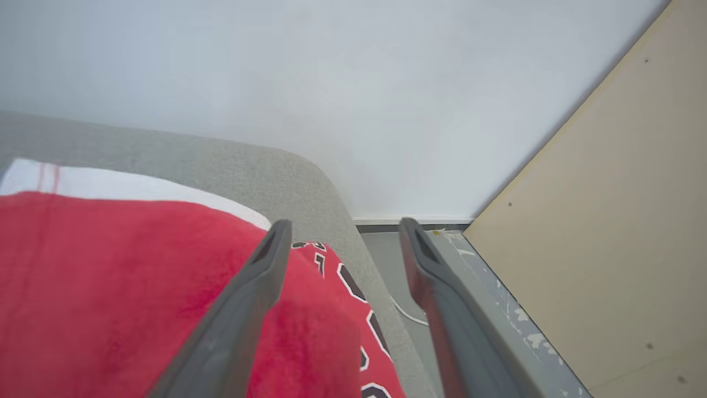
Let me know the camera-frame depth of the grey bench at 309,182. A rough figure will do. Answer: From the lens, the grey bench at 309,182 is about 388 mm away.
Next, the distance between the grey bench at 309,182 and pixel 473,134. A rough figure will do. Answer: The grey bench at 309,182 and pixel 473,134 sit about 487 mm from each other.
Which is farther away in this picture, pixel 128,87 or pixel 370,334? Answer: Between pixel 128,87 and pixel 370,334, the one lying at greater depth is pixel 128,87.
